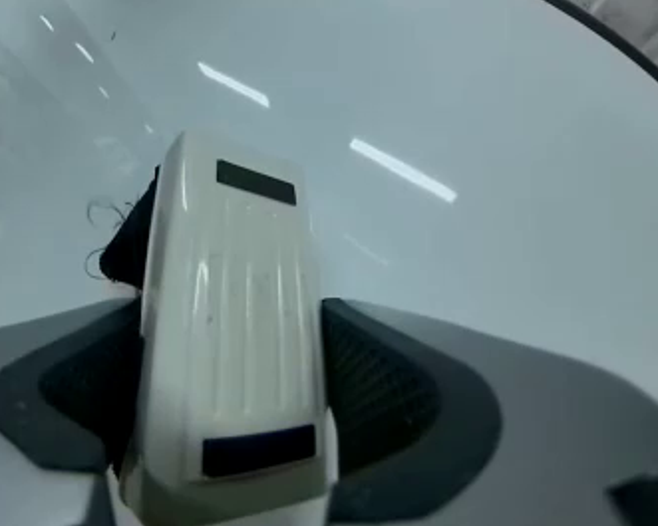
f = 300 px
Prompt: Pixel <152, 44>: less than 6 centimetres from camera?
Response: no

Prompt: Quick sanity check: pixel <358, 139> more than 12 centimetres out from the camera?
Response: yes

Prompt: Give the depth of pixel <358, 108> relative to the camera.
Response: 16.2 centimetres

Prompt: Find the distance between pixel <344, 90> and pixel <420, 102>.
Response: 4.6 centimetres

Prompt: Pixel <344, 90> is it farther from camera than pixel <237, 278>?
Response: yes

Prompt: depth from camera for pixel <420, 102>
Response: 16.7 centimetres

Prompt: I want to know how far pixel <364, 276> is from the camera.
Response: 15.2 centimetres

